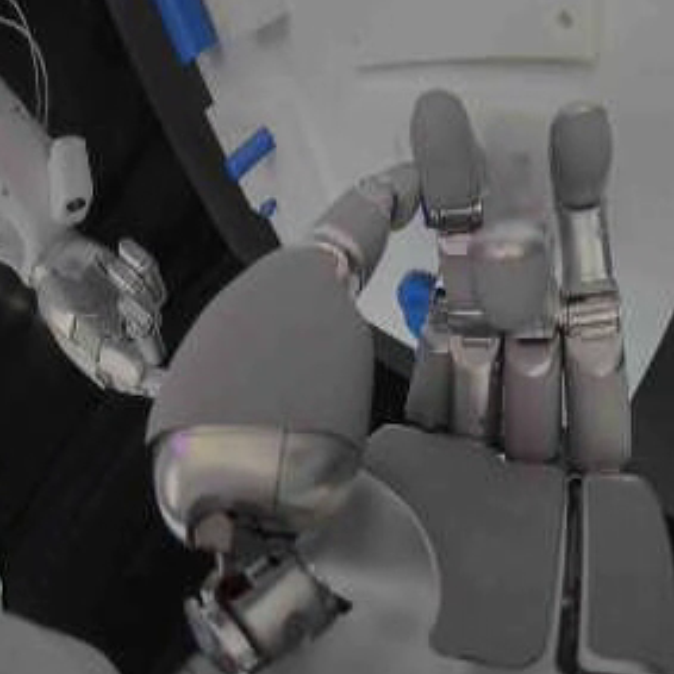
depth of the surface at 658,86: 1.8 inches.
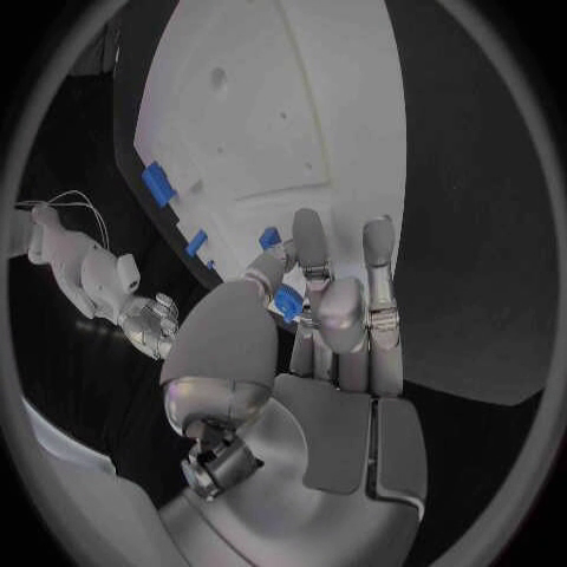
depth of the surface at 223,131: 4.0 inches.
